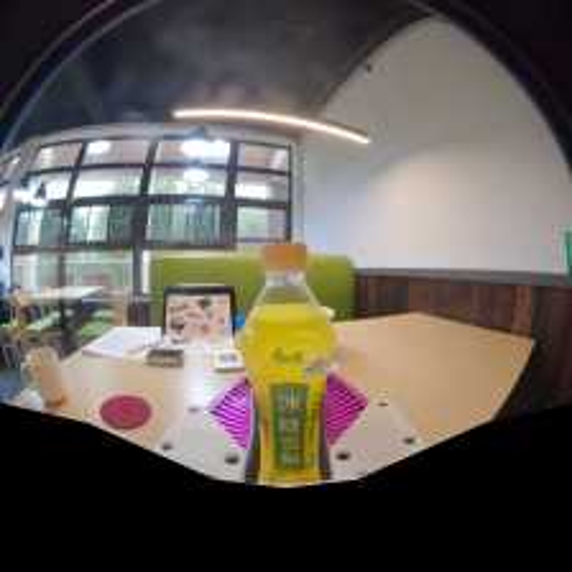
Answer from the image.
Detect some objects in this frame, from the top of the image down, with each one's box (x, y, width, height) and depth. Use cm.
1. linear ceiling light: [174, 110, 196, 33]; 110.9 cm
2. black pendant lamp: [181, 128, 31, 30]; 159.6 cm
3. black pendant lamp: [184, 158, 25, 26]; 209.5 cm
4. green bench seat: [151, 253, 204, 74]; 148.0 cm
5. white smartphone: [214, 350, 29, 20]; 45.1 cm

